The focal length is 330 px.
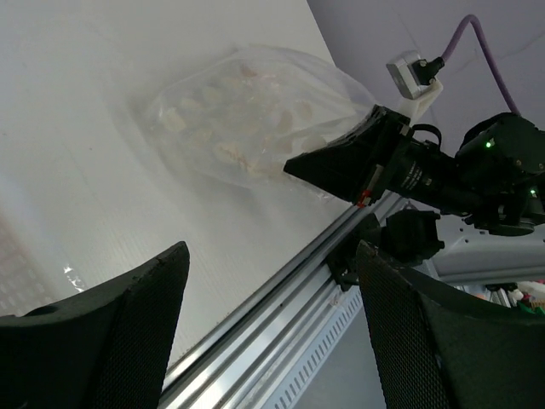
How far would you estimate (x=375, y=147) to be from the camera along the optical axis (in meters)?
0.34

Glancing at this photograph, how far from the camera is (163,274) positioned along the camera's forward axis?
115 millimetres

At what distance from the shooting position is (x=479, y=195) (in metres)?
0.35

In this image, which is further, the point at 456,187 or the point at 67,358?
the point at 456,187

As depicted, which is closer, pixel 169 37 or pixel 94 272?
pixel 94 272

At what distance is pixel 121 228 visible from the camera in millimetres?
336

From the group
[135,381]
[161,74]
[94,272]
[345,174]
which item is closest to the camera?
[135,381]

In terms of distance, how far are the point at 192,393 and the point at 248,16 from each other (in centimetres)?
57.2

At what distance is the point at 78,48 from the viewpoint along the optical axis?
1.143ft

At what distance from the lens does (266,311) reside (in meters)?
0.44

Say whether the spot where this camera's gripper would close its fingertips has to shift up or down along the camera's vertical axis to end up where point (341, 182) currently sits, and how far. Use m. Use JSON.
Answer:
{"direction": "up", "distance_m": 0.044}

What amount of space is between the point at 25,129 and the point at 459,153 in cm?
41.2

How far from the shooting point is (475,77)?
673 millimetres

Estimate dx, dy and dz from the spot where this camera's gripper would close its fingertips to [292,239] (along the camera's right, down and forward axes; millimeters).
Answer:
(28, 31, 366)

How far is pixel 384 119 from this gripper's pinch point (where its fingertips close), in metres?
0.23

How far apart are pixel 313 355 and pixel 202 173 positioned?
1.000 ft

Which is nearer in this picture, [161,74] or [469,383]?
[469,383]

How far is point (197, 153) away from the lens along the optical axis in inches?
16.73

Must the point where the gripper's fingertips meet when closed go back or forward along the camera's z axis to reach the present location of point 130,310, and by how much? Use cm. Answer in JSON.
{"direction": "back", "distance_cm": 6.0}

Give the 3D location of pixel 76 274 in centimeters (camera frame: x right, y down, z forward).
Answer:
(-18.0, 6.1, 29.9)

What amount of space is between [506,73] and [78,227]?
0.77 metres

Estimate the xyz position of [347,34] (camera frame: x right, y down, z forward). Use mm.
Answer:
(172, -410, 785)

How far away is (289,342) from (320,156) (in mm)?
262

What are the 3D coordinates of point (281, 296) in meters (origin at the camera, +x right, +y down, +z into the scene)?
(0.008, 0.127, 0.470)

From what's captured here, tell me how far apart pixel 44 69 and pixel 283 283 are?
37.4 cm

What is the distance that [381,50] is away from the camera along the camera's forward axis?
2.478 feet

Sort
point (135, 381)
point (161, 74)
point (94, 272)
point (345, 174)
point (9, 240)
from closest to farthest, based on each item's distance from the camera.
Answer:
point (135, 381), point (9, 240), point (94, 272), point (345, 174), point (161, 74)
